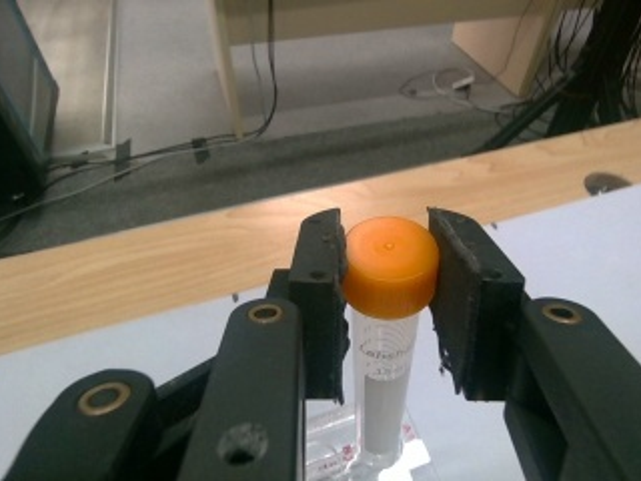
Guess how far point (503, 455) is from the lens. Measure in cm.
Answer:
21.9 cm
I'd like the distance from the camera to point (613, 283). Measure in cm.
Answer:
29.1 cm
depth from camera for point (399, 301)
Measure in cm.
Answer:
9.2 cm
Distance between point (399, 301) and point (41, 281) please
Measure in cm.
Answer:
31.9 cm
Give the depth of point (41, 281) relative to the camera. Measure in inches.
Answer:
12.7 in
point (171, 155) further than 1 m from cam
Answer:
yes
